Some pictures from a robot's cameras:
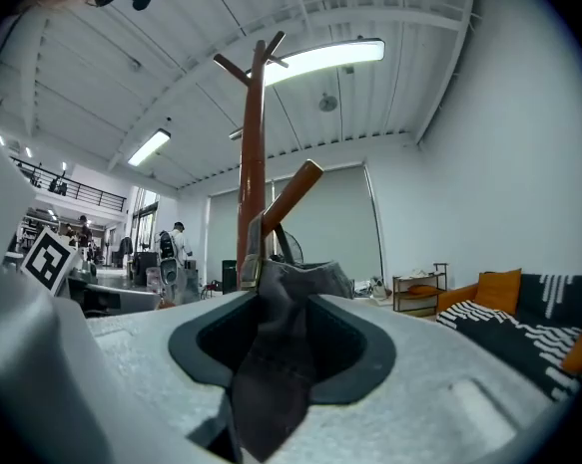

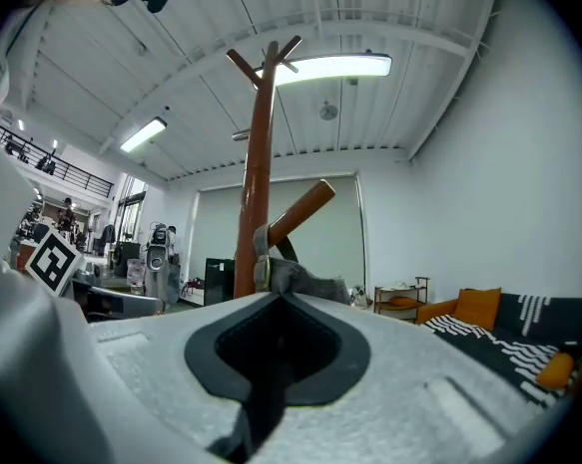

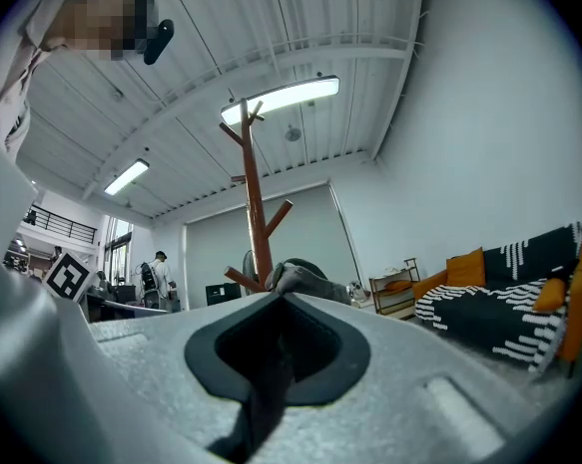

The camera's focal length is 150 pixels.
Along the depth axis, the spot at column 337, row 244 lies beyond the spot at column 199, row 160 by 0.58 m.
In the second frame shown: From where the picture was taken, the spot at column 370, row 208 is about 2.19 m away.
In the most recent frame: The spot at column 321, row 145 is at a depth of 2.26 m.
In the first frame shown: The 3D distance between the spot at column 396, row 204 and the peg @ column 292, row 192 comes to 2.47 m.
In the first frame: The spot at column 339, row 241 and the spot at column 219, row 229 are 2.49 m apart.
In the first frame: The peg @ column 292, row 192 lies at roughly 0.12 m from the camera.
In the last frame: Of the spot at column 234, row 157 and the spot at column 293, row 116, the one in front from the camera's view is the spot at column 293, row 116.
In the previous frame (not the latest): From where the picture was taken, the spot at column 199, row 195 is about 3.17 m away.
